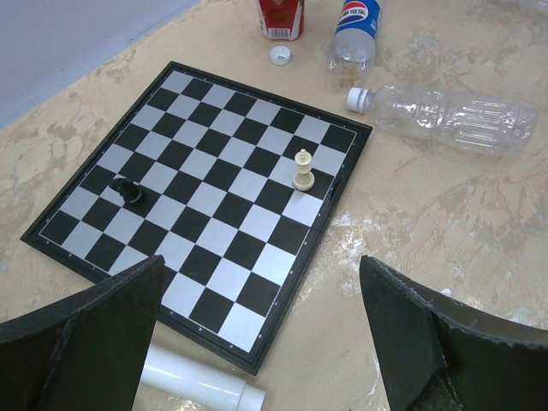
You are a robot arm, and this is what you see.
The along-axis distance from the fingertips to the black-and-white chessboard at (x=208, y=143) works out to 10 in.
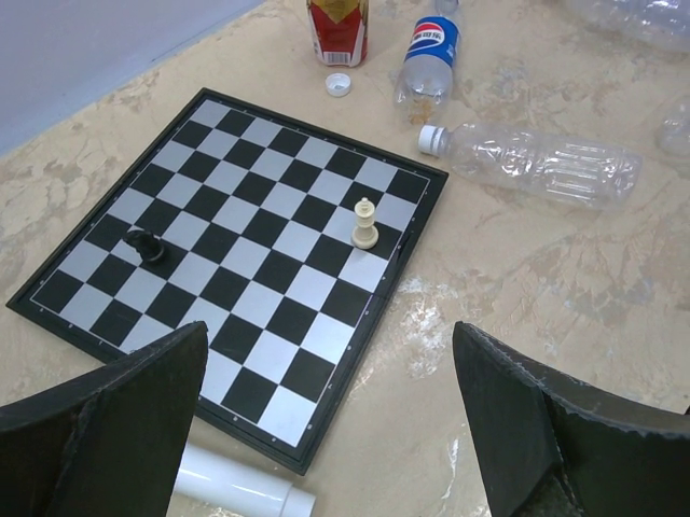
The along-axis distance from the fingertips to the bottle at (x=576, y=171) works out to 10 in.
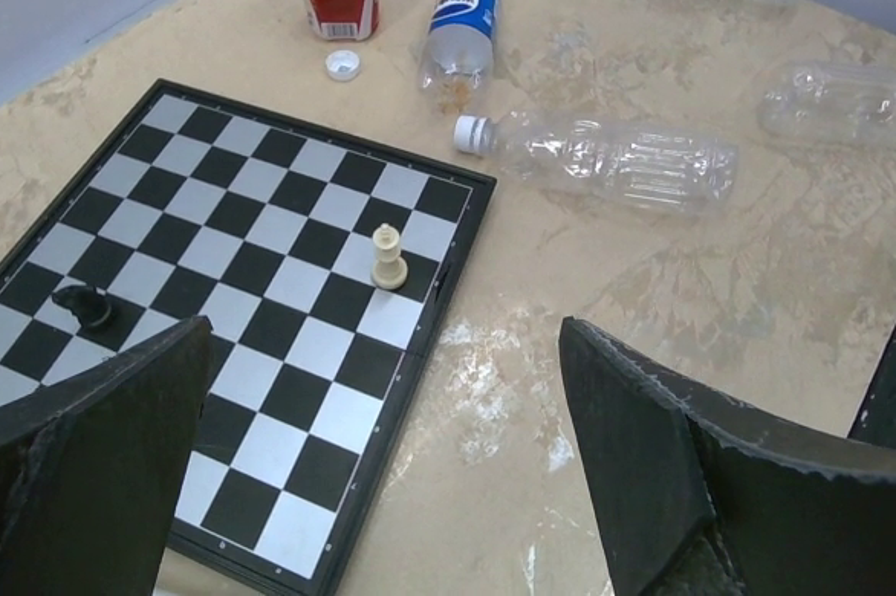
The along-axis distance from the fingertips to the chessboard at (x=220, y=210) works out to 9 in.
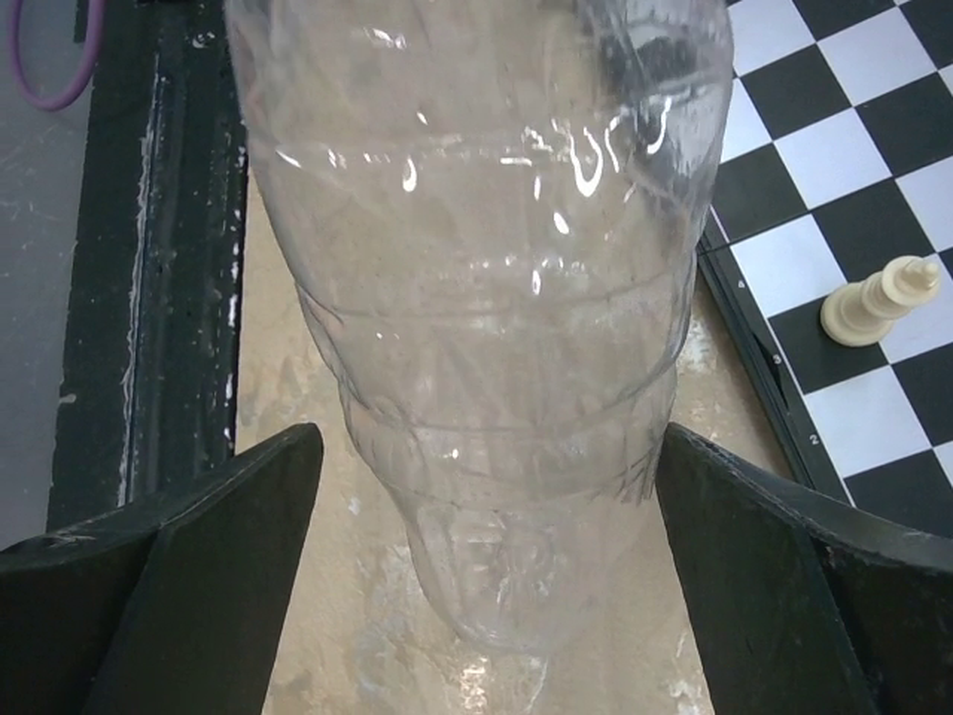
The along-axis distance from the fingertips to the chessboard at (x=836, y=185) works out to 5 in.
